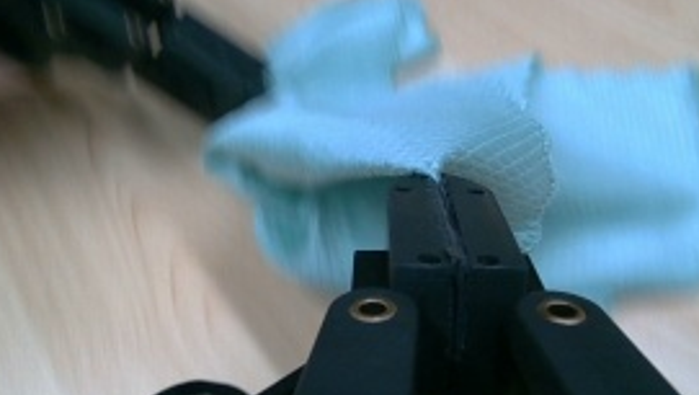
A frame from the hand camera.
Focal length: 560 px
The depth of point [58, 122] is 22.8 cm.
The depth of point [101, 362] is 16.7 cm.
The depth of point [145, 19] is 17.9 cm.
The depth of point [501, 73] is 22.0 cm.
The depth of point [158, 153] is 21.3 cm.
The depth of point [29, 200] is 20.6 cm.
